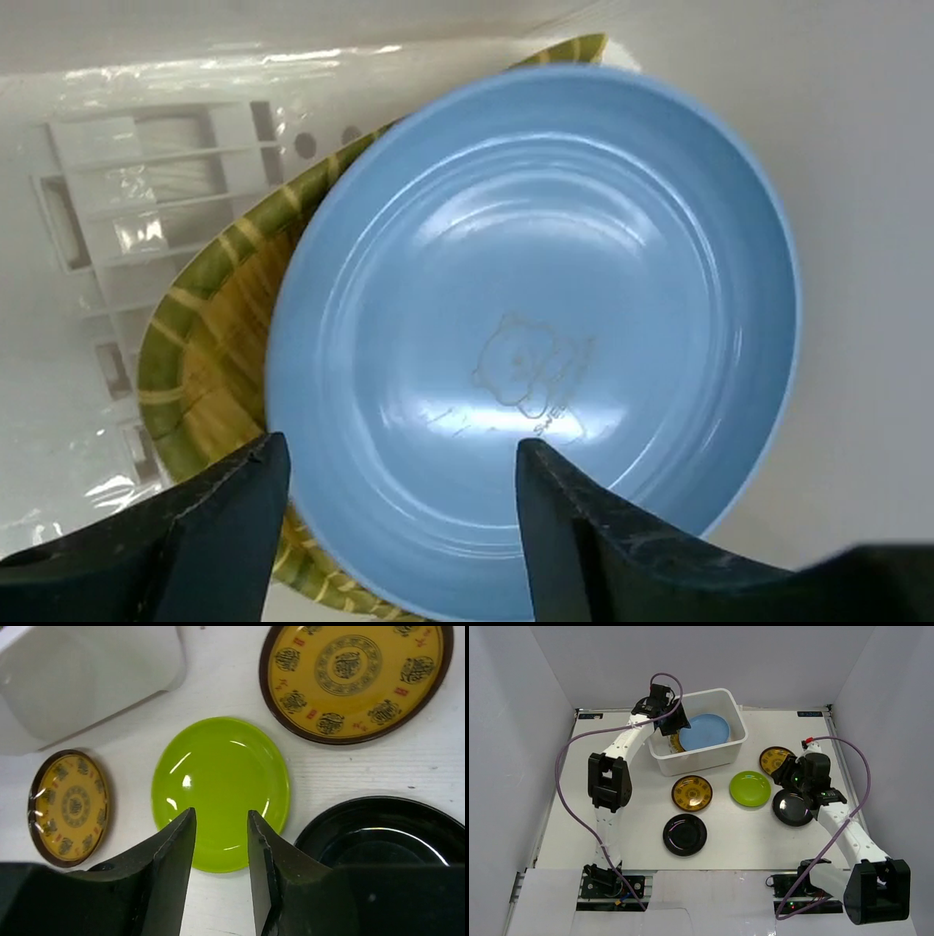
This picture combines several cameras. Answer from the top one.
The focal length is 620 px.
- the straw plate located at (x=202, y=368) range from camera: 7.3in
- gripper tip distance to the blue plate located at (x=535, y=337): 3.4in
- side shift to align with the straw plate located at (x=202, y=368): 2.4in left
